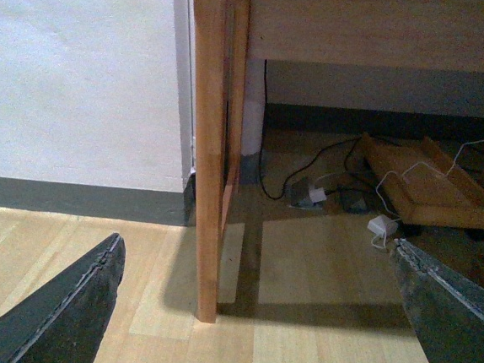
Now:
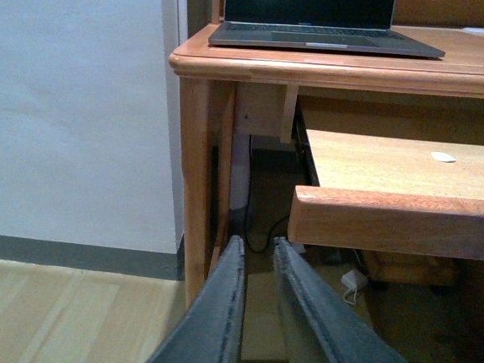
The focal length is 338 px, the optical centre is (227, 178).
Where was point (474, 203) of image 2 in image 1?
out of view
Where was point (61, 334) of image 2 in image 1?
hidden
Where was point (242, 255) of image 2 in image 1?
on the gripper
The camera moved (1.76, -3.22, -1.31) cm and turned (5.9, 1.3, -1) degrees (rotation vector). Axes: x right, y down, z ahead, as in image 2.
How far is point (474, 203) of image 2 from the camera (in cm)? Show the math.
In image 1: out of view, so can't triangulate
Depth ≈ 25.8 cm
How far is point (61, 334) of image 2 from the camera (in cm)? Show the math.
In image 1: hidden, so can't triangulate
Depth ≈ 86.0 cm
